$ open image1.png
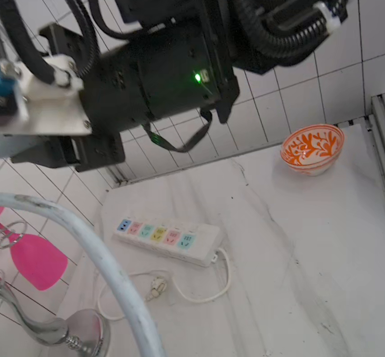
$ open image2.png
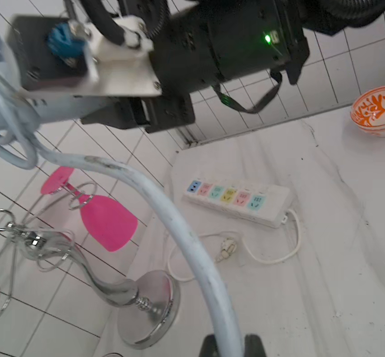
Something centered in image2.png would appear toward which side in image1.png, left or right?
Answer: left
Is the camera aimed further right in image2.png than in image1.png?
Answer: no
